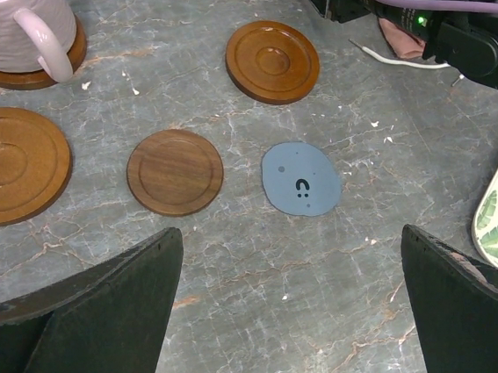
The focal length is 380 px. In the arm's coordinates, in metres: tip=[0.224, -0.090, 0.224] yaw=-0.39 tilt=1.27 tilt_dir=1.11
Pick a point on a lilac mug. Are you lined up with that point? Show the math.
Lilac mug: at (0, 16)
Where the gripper would land, going straight down: (236, 295)
Gap right in the image ≈ -0.204 m
Gap up in the image ≈ 0.198 m
Image right, in the arm's axes = (cos(yaw), sin(yaw)) = (cos(-0.39), sin(-0.39)) = (0.925, -0.380)
Image up, in the arm's axes = (-sin(yaw), cos(yaw)) = (0.380, 0.925)
Move = gap right · image right + gap up · image up = -0.204 · (0.925, -0.380) + 0.198 · (0.380, 0.925) = (-0.113, 0.261) m
Goal = tip + move = (0.224, -0.090) + (-0.113, 0.261) = (0.111, 0.171) m
Distance to move = √((-0.113)² + 0.261²) = 0.284 m
Lined up (within 0.02 m)? 0.284 ≥ 0.02, so no
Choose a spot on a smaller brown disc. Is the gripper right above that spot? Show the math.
Smaller brown disc: at (175, 171)
Where the gripper would land, going straight down: (236, 295)
Gap right in the image ≈ -0.065 m
Gap up in the image ≈ 0.113 m
Image right, in the arm's axes = (cos(yaw), sin(yaw)) = (cos(-0.39), sin(-0.39)) = (0.925, -0.380)
Image up, in the arm's axes = (-sin(yaw), cos(yaw)) = (0.380, 0.925)
Move = gap right · image right + gap up · image up = -0.065 · (0.925, -0.380) + 0.113 · (0.380, 0.925) = (-0.017, 0.129) m
Goal = tip + move = (0.224, -0.090) + (-0.017, 0.129) = (0.207, 0.039) m
Distance to move = √((-0.017)² + 0.129²) = 0.130 m
Lined up (within 0.02 m)? 0.130 ≥ 0.02, so no
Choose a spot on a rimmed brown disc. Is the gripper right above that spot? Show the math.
Rimmed brown disc: at (272, 60)
Where the gripper would land, going straight down: (236, 295)
Gap right in the image ≈ 0.027 m
Gap up in the image ≈ 0.261 m
Image right, in the arm's axes = (cos(yaw), sin(yaw)) = (cos(-0.39), sin(-0.39)) = (0.925, -0.380)
Image up, in the arm's axes = (-sin(yaw), cos(yaw)) = (0.380, 0.925)
Move = gap right · image right + gap up · image up = 0.027 · (0.925, -0.380) + 0.261 · (0.380, 0.925) = (0.124, 0.231) m
Goal = tip + move = (0.224, -0.090) + (0.124, 0.231) = (0.348, 0.141) m
Distance to move = √(0.124² + 0.231²) = 0.262 m
Lined up (within 0.02 m)? 0.262 ≥ 0.02, so no
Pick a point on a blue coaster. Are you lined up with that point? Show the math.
Blue coaster: at (300, 178)
Where the gripper would land, going straight down: (236, 295)
Gap right in the image ≈ 0.061 m
Gap up in the image ≈ 0.120 m
Image right, in the arm's axes = (cos(yaw), sin(yaw)) = (cos(-0.39), sin(-0.39)) = (0.925, -0.380)
Image up, in the arm's axes = (-sin(yaw), cos(yaw)) = (0.380, 0.925)
Move = gap right · image right + gap up · image up = 0.061 · (0.925, -0.380) + 0.120 · (0.380, 0.925) = (0.102, 0.088) m
Goal = tip + move = (0.224, -0.090) + (0.102, 0.088) = (0.326, -0.002) m
Distance to move = √(0.102² + 0.088²) = 0.135 m
Lined up (within 0.02 m)? 0.135 ≥ 0.02, so no
